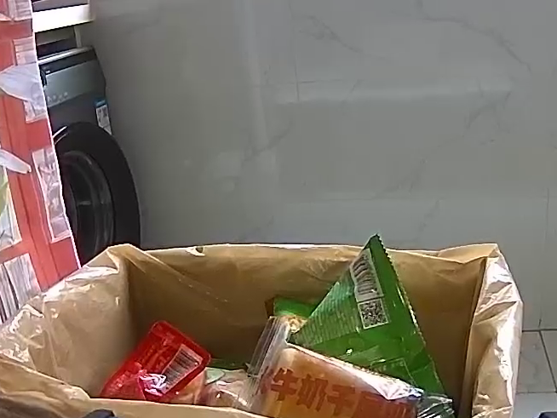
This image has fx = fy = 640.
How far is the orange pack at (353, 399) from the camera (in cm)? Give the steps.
Real size ≈ 8.4 cm
Opposite edges: (261, 376), (417, 415)
Apparent size = √((417 − 261)² + (415 − 376)²) = 161 px
Depth = focal length × real size / apparent size = 640 × 8.4 / 161 = 33.4 cm
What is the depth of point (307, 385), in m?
0.33
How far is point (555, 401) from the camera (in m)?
1.36
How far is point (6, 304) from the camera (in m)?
0.82
